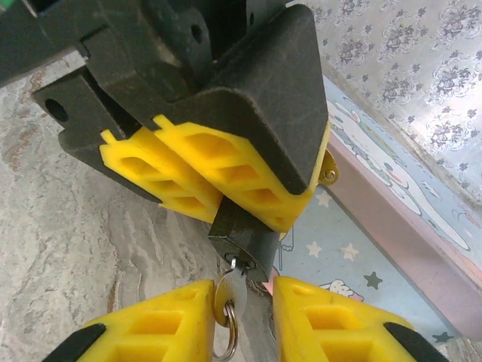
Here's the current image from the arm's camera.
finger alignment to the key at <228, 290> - 5 millimeters to the left; 4 millimeters up
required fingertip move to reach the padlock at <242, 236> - 1 millimeter to the left; 18 millimeters up; 5 millimeters forward
